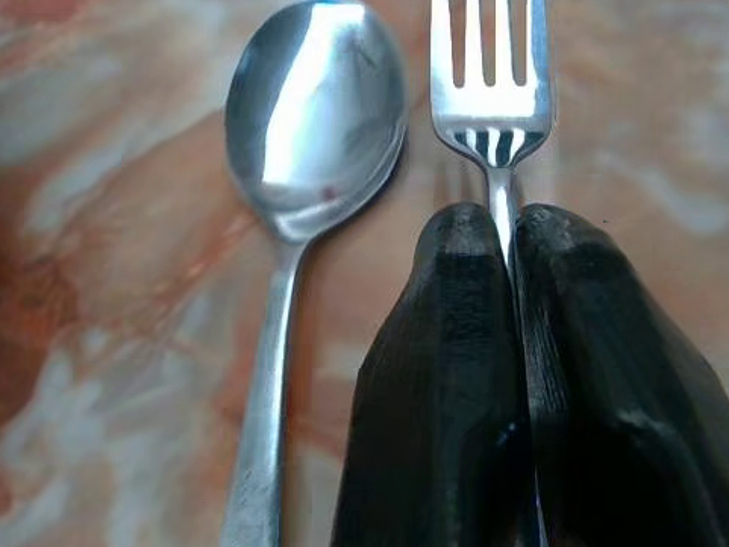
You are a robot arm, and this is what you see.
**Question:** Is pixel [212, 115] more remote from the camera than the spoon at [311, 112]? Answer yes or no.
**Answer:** Yes

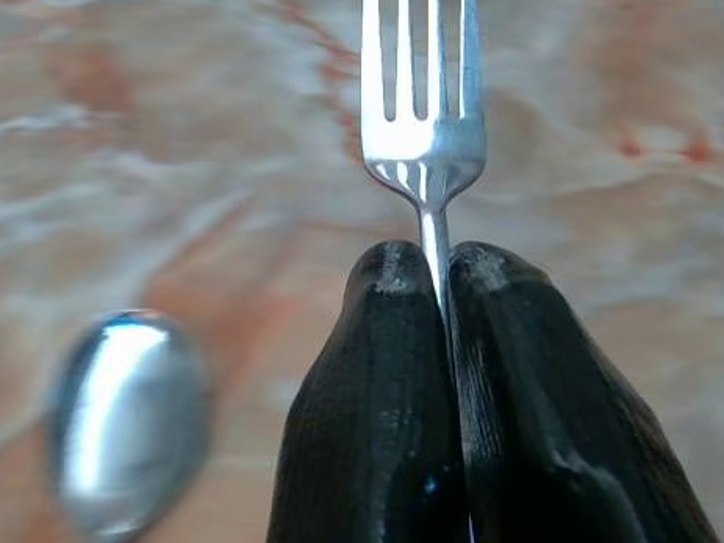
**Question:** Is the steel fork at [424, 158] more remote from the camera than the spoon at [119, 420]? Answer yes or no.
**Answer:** No

